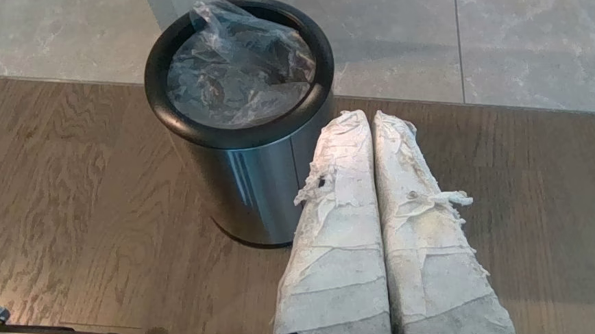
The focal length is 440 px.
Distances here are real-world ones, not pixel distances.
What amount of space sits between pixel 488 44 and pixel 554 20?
0.173m

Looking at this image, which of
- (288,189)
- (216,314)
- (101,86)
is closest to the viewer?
(288,189)

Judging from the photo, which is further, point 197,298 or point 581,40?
point 581,40

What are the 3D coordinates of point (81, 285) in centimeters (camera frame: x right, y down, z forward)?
(-33.9, 18.6, 72.6)

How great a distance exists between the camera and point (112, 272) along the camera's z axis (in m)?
0.731

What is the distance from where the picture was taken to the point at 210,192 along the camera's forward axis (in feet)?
1.915

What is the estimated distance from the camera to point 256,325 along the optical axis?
0.684 metres

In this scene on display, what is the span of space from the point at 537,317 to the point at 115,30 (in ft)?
3.154

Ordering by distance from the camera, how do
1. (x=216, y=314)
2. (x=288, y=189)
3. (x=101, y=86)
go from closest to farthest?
(x=288, y=189), (x=216, y=314), (x=101, y=86)

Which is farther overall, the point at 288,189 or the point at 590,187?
the point at 590,187

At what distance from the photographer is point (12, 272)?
741mm

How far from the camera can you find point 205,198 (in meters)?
0.627

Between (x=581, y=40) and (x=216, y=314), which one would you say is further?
(x=581, y=40)

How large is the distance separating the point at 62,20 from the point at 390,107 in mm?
717

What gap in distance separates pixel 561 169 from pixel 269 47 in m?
0.587

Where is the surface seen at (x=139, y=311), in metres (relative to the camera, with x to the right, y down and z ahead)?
(-0.241, 0.222, 0.703)

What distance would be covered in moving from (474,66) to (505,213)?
0.312 meters

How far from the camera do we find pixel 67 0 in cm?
99.5

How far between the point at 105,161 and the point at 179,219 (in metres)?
0.184

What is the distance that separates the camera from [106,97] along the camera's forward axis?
87.8 cm

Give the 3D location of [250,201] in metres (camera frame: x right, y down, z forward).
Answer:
(-0.059, 0.044, 0.569)

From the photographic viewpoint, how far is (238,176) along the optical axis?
0.507 metres

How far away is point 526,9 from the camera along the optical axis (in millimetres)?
932
